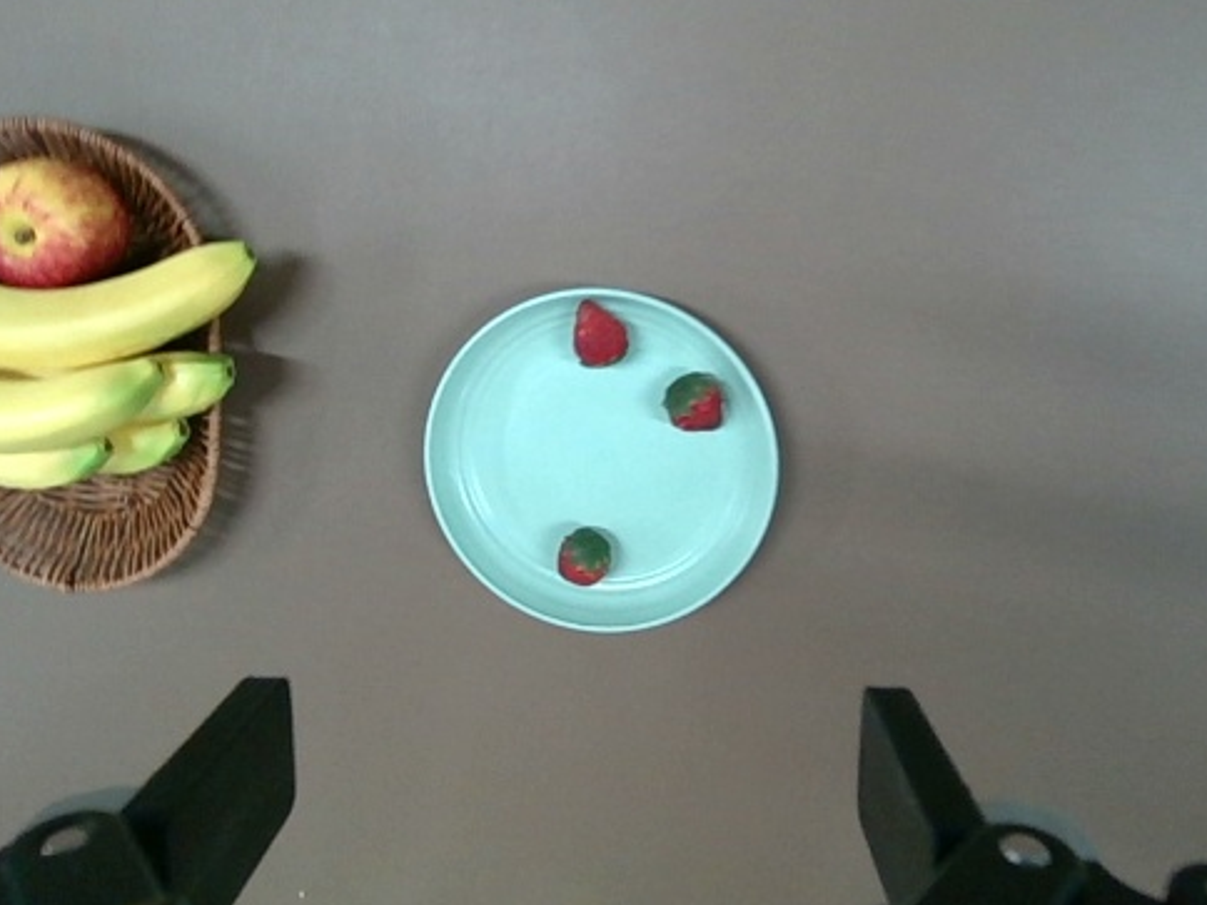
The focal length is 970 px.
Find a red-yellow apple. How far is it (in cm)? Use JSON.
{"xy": [48, 220], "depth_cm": 50.1}
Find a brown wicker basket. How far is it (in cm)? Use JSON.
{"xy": [83, 517], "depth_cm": 60.3}
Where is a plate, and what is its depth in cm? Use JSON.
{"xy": [522, 477], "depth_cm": 57.0}
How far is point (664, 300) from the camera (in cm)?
54.4
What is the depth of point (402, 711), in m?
0.61
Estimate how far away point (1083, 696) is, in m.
0.56
